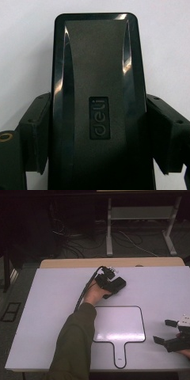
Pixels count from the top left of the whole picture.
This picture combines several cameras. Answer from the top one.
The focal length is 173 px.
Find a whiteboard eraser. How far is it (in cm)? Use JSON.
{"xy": [100, 104], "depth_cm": 8.1}
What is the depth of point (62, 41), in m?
0.09
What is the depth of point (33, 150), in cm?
6.7
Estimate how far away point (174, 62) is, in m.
0.14
